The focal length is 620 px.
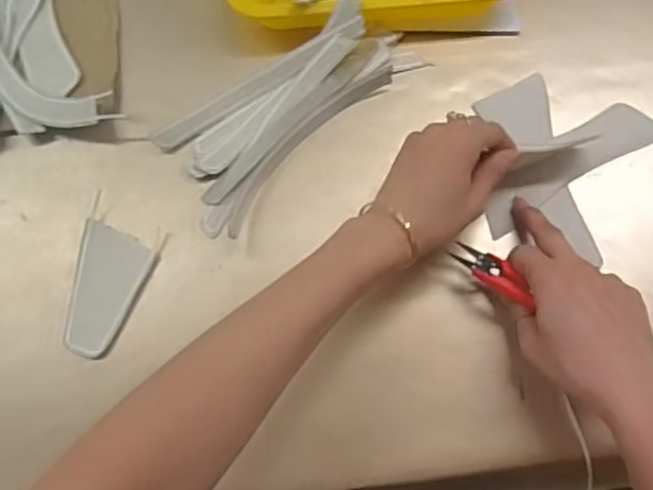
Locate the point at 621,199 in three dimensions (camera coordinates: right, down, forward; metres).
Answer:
(0.224, -0.036, 0.458)

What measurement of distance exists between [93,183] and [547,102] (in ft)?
1.203

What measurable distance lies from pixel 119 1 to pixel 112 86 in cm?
8.8

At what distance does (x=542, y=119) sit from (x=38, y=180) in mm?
401

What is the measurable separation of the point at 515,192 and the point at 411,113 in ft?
0.346

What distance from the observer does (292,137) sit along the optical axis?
492mm

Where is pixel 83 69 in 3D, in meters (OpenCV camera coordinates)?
(-0.199, -0.147, 0.515)

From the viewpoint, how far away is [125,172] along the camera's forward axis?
0.495 metres

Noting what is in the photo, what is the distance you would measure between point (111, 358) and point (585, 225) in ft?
1.156

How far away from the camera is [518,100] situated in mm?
492

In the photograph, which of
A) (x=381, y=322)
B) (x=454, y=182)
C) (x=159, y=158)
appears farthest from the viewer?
(x=159, y=158)

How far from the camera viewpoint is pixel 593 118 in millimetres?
478

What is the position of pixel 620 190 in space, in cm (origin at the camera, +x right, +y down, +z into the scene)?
(22.5, -4.3, 46.1)

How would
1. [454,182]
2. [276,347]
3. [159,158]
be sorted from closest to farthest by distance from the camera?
[276,347]
[454,182]
[159,158]

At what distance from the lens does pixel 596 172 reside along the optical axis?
469 millimetres

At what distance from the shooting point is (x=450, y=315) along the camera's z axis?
444 millimetres

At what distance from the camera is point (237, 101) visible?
19.55 inches

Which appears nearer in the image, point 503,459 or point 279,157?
point 503,459

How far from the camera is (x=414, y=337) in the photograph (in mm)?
441

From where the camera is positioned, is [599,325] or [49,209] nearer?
[599,325]

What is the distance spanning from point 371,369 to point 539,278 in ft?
0.429

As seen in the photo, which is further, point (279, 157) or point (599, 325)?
point (279, 157)

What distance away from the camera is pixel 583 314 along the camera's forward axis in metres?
0.369
